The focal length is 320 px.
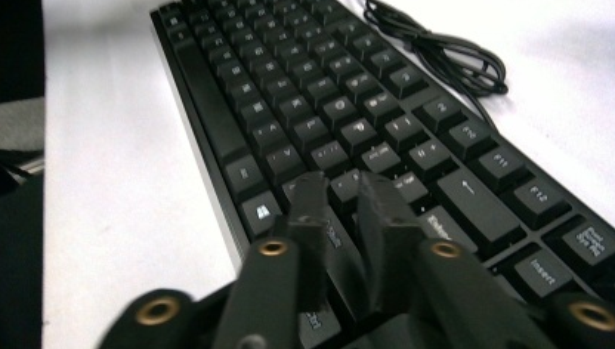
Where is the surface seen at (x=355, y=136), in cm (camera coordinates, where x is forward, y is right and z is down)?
(15.4, 2.3, -1.8)

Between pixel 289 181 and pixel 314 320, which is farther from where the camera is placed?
pixel 289 181

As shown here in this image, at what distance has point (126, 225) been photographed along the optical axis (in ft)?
0.55

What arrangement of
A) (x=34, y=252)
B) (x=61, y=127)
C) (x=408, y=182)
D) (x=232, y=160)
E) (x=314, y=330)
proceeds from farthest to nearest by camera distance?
(x=61, y=127) → (x=34, y=252) → (x=232, y=160) → (x=408, y=182) → (x=314, y=330)

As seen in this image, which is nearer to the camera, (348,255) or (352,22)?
(348,255)

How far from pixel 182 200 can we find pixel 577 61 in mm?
247

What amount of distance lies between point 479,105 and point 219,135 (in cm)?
14.1

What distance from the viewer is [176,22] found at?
0.800ft

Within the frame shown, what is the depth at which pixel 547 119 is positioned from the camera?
0.563 feet

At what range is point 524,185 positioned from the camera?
127 millimetres

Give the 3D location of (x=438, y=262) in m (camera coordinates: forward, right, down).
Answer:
(0.062, 0.025, 0.017)

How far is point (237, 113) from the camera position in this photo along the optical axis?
0.592ft

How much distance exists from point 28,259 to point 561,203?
266mm

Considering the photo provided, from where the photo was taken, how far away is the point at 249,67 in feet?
0.66

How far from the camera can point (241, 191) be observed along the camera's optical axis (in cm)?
14.7

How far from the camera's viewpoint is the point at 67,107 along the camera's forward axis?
0.23m

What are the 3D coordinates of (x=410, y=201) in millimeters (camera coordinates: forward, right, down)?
(131, 42, 11)

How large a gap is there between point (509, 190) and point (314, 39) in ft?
0.46

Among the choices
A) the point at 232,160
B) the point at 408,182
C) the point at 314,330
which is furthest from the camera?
the point at 232,160

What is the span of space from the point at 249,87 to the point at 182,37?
8.6cm

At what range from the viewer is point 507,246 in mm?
119

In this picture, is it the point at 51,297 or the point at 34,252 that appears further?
the point at 34,252

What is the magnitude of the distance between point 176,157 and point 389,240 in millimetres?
154
